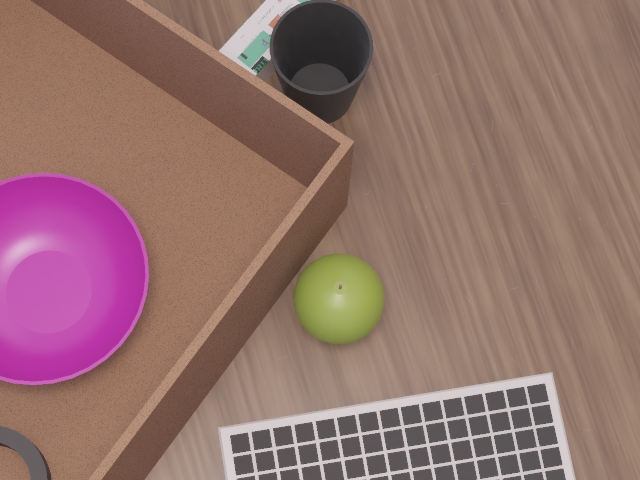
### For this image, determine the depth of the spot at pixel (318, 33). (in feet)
4.3 ft

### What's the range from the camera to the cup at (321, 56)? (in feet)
4.5 ft

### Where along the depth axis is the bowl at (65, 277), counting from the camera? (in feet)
4.3 ft

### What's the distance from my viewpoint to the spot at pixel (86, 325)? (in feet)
4.2 ft

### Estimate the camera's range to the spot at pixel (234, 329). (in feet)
4.0 ft

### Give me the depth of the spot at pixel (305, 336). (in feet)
4.3 ft

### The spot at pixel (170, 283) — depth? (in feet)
4.3 ft

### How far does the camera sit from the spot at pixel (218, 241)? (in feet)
4.3 ft

